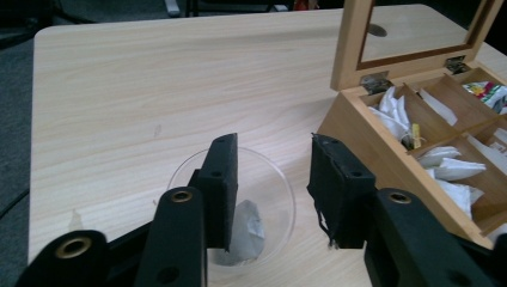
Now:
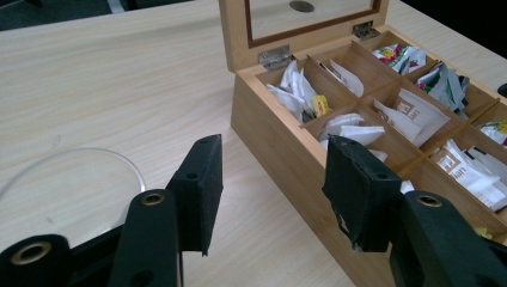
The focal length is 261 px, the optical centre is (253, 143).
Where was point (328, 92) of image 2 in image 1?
[421, 122]
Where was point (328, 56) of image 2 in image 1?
[420, 86]
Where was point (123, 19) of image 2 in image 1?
[210, 23]
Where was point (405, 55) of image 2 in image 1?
[497, 94]
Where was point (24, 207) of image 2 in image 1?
[134, 187]
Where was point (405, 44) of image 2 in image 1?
[497, 83]
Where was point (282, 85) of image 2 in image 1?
[383, 109]
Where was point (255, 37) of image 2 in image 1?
[362, 61]
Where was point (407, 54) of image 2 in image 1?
[499, 93]
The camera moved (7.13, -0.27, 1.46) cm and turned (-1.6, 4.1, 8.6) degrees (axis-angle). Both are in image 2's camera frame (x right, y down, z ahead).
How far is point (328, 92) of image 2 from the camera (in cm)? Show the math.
Match in image 1: (421, 122)
Lens distortion: small
Corrected for the turn = (421, 122) rotated by (1.6, -4.1, -8.6) degrees = (391, 93)
Disparity in x = 391 - 328 = 63 px
Pixels from centre = 391 - 253 = 138 px
Depth = (focal length * move right - pixels from centre * move ahead) / disparity = (261 * 7.13 - 138 * 1.46) / 63 = (1860.93 - 201.48) / 63 = 1659.45 / 63 = 26.3 cm
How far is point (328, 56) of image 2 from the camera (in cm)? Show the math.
Match in image 1: (420, 86)
Lens distortion: small
Corrected for the turn = (420, 86) rotated by (1.6, -4.1, -8.6) degrees = (386, 59)
Disparity in x = 386 - 328 = 58 px
Pixels from centre = 386 - 253 = 133 px
Depth = (focal length * move right - pixels from centre * move ahead) / disparity = (261 * 7.13 - 133 * 1.46) / 58 = (1860.93 - 194.18) / 58 = 1666.75 / 58 = 28.7 cm
